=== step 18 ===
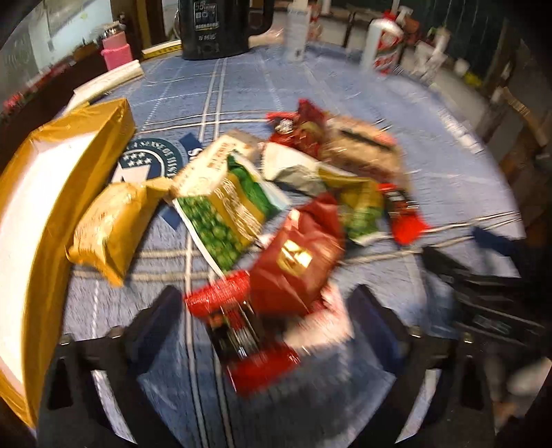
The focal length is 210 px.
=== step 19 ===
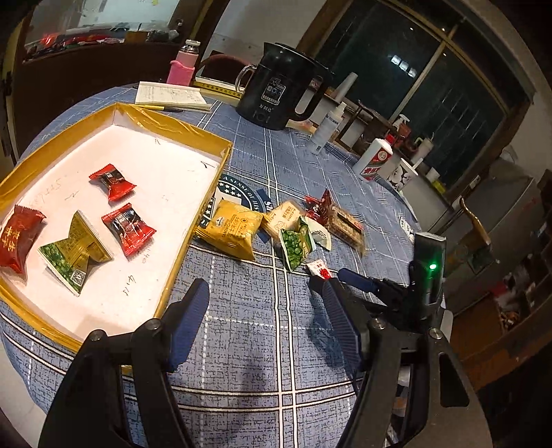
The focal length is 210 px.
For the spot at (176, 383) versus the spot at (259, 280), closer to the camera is the spot at (176, 383).
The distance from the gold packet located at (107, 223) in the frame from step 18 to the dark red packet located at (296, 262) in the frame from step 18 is 106 mm.
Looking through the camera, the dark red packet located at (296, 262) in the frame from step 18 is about 84 mm away.
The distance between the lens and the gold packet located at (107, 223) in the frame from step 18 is 99 mm.
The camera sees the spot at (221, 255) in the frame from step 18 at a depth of 117 mm.
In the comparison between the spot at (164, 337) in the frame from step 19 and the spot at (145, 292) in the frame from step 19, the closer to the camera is the spot at (164, 337) in the frame from step 19.
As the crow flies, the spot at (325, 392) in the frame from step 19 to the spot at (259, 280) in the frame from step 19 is 145 mm.
